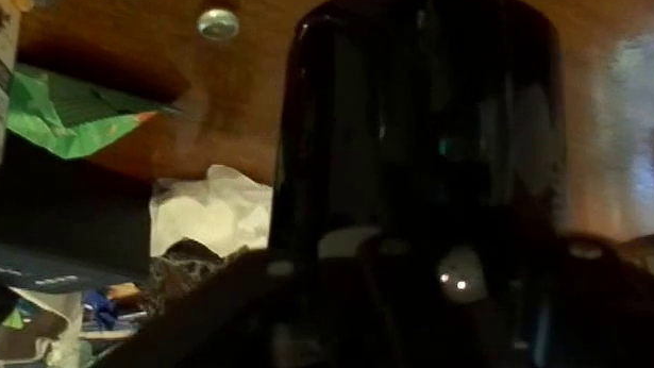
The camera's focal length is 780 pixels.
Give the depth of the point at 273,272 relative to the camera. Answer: The point at 273,272 sits about 0.119 m away.
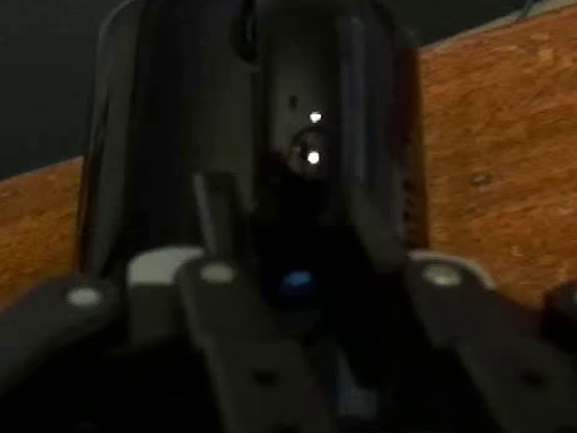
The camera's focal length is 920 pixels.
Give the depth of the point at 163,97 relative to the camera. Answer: The point at 163,97 sits about 0.167 m away.
